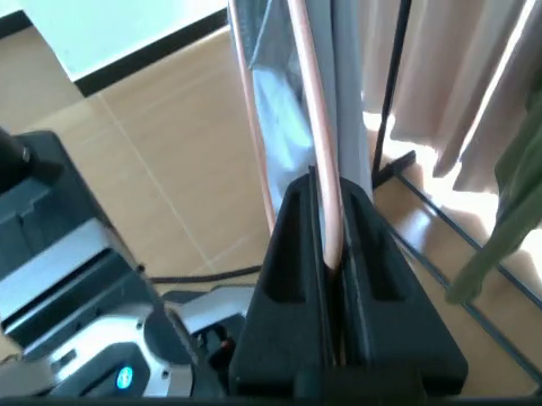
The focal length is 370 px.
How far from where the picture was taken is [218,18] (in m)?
1.788

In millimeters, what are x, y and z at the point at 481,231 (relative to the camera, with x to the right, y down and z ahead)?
(620, 85, 1027)

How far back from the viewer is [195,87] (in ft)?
5.208

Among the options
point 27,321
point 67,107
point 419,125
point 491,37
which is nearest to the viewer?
point 27,321

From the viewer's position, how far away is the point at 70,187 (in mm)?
490

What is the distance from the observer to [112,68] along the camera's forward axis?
66.66 inches

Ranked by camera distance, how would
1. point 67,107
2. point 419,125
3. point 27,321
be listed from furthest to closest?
point 67,107 > point 419,125 > point 27,321

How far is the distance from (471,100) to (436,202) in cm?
35.4

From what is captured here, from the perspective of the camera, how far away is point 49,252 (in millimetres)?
443

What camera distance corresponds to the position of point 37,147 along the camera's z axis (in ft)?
1.737

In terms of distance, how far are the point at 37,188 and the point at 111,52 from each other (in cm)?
143.6

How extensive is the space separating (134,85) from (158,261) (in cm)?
88.9

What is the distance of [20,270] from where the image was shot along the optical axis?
1.432 feet

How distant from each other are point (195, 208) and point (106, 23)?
96.8 cm

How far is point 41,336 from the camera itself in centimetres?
42.1

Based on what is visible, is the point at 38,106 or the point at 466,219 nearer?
the point at 466,219

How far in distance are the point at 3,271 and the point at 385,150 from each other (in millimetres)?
1053

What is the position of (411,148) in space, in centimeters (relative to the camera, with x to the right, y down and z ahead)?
(44.1, -17.1, 111.4)

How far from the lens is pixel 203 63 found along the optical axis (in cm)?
164.8

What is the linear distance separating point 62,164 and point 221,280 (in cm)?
69.6

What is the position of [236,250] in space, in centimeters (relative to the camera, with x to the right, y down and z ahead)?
(-10.6, 15.3, 117.4)

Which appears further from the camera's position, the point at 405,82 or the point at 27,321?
the point at 405,82

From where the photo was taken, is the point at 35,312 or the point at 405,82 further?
the point at 405,82
